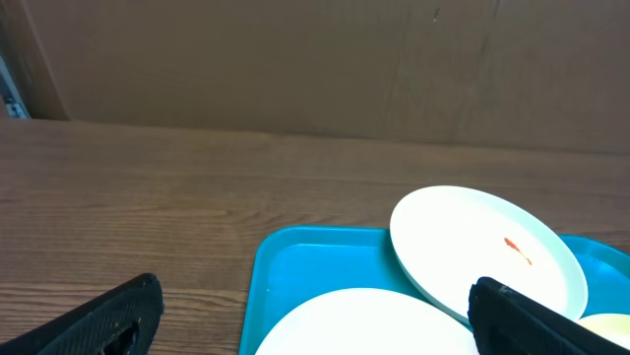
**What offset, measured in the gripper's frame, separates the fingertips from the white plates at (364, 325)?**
1.6 in right, 5.9 in down and 4.3 in forward in the hand's frame.

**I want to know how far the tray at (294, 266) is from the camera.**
Roughly 12.6 in from the viewpoint.

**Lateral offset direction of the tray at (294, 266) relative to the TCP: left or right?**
Left for the tray at (294, 266).

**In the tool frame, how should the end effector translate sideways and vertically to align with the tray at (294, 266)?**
The in-plane displacement from the gripper axis to the tray at (294, 266) amounts to 0.8 in left and 5.8 in down.

